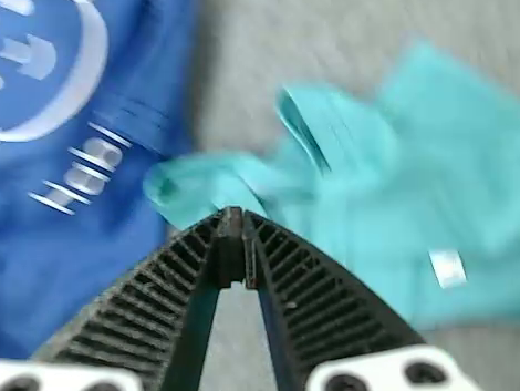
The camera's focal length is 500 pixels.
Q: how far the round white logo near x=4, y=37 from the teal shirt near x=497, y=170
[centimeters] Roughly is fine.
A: about 26 centimeters
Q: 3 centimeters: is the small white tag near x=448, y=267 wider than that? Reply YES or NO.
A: NO
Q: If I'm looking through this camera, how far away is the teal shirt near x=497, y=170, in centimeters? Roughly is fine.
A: about 28 centimeters
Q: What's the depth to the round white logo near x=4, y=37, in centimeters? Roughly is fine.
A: about 24 centimeters
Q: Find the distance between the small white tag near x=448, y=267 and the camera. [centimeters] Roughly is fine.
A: about 27 centimeters
